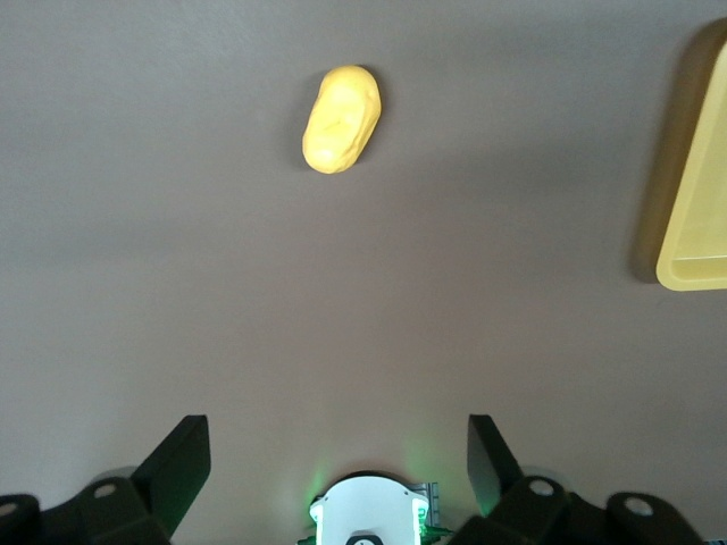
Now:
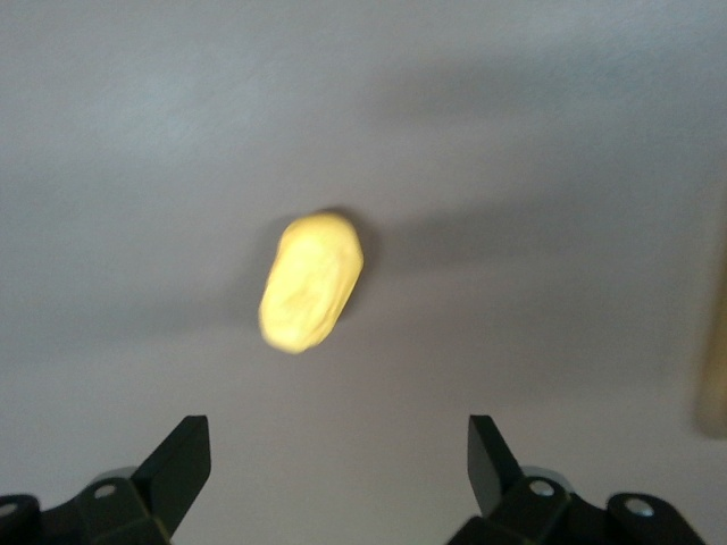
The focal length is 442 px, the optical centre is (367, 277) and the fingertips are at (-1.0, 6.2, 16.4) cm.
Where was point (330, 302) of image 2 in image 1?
[357, 133]
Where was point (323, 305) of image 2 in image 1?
[352, 134]
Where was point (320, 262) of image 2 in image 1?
[352, 100]
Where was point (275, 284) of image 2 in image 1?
[316, 116]
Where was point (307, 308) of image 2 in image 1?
[340, 135]
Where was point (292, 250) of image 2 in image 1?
[330, 89]
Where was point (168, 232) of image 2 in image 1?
[232, 79]
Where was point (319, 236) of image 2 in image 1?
[351, 80]
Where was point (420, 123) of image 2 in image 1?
out of view
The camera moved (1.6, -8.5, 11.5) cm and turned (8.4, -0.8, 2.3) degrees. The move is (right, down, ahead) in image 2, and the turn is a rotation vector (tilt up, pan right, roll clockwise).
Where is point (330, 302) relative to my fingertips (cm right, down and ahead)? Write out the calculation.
Match in image 1: (357, 133)
Lens distortion: small
Corrected for the turn = (357, 133) rotated by (-8.4, 0.8, -2.3) degrees = (359, 202)
Disparity in y = 202 - 302 = -100 px
Pixels from centre = 202 - 277 = -75 px
Depth = (focal length · move down - pixels from centre · move ahead) / disparity = (442 · (-8.5) - (-75) · 11.5) / (-100) = (-3757 - (-862.5)) / (-100) = -2894.5 / (-100) = 28.9 cm
Right of the camera = (x - centre x) · depth / focal length = (330 - 367) · 28.9 / 442 = -2.4 cm
Down from the camera = (y - centre y) · depth / focal length = (302 - 277) · 28.9 / 442 = 1.6 cm
Offset = (right, down, depth) - fingertips = (-2.4, 1.6, 28.9) - (-1.0, 6.2, 16.4) = (-1.4, -4.6, 12.5) cm
Would the fingertips close on that exact spot? no
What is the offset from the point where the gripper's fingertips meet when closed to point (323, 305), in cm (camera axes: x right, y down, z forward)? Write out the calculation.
Match in image 1: (352, 134)
Lens distortion: small
Corrected for the turn = (352, 134) rotated by (-8.4, 0.8, -2.3) degrees = (354, 203)
Disparity in y = 203 - 305 = -102 px
Pixels from centre = 203 - 277 = -74 px
Depth = (focal length · move down - pixels from centre · move ahead) / disparity = (442 · (-8.5) - (-74) · 11.5) / (-102) = (-3757 - (-851)) / (-102) = -2906 / (-102) = 28.5 cm
Right of the camera = (x - centre x) · depth / focal length = (323 - 367) · 28.5 / 442 = -2.8 cm
Down from the camera = (y - centre y) · depth / focal length = (305 - 277) · 28.5 / 442 = 1.8 cm
Offset = (right, down, depth) - fingertips = (-2.8, 1.8, 28.5) - (-1.0, 6.2, 16.4) = (-1.8, -4.4, 12.1) cm
Would the fingertips close on that exact spot? no
